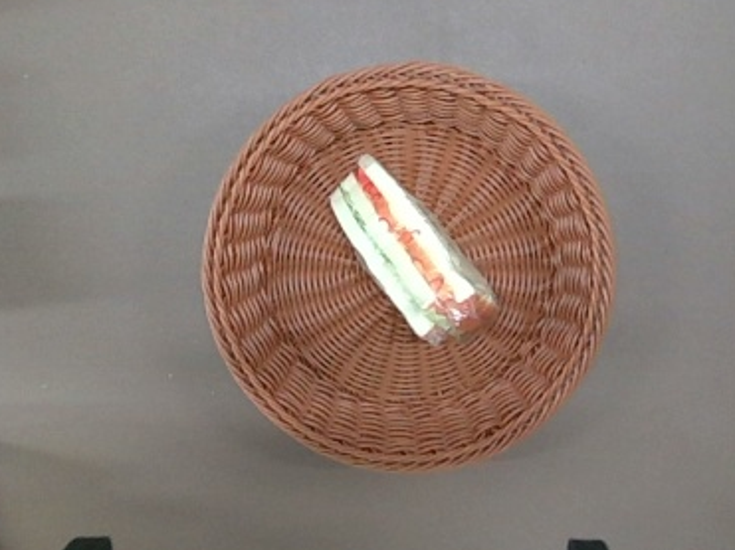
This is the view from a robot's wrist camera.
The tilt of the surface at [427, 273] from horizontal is 40 degrees.
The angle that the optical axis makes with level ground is 82 degrees.
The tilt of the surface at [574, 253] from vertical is 28 degrees.
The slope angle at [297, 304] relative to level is 1 degree.
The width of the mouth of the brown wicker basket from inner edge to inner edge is 0.275 m.
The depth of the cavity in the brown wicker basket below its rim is 0.047 m.
